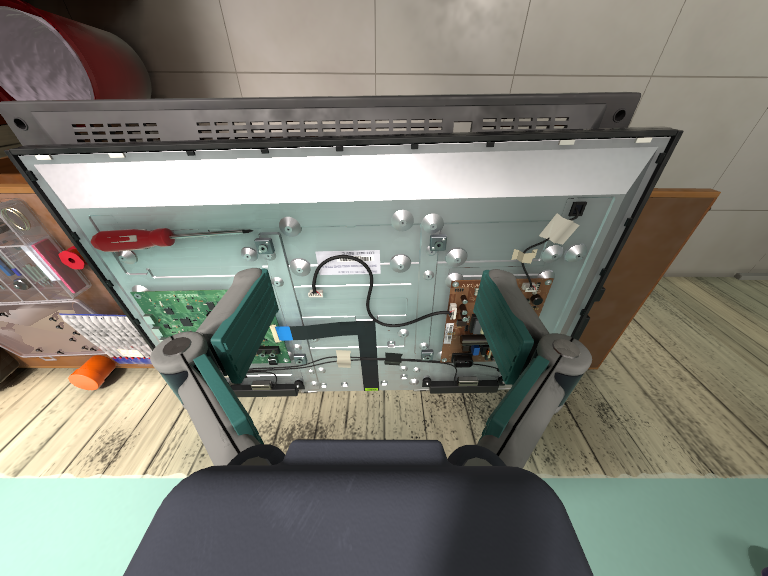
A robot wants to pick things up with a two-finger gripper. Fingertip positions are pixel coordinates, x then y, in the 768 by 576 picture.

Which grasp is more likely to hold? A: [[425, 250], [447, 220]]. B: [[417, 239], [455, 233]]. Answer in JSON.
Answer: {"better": "B", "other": "slips"}

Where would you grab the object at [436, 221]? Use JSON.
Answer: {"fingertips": [[417, 239], [454, 233]]}

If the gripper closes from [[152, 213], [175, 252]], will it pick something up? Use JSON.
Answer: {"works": true}

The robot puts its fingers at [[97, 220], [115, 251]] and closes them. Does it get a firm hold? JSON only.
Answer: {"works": false, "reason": "off_balance"}

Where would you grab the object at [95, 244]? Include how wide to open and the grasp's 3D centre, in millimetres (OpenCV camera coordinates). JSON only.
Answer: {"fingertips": [[147, 208], [171, 257]], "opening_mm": 64, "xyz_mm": [-269, -64, 344]}

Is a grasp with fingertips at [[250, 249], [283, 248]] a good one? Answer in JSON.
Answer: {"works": true}

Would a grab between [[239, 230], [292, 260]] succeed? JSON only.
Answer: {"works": false, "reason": "blocked"}

